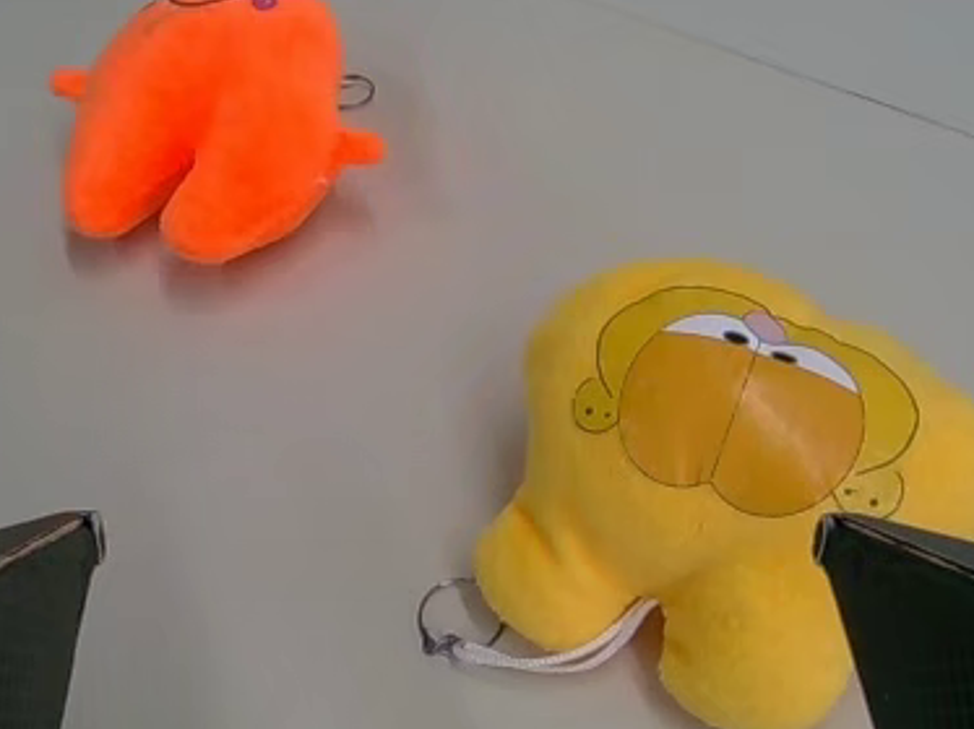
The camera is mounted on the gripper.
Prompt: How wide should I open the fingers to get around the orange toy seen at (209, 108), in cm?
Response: Roughly 8.2 cm.

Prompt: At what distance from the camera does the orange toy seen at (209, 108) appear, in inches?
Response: It's 11.1 in away.

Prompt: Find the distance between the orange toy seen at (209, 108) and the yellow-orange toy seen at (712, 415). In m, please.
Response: I'd say 0.166 m.

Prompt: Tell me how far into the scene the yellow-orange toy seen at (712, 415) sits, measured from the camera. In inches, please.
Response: Somewhere near 7.6 in.

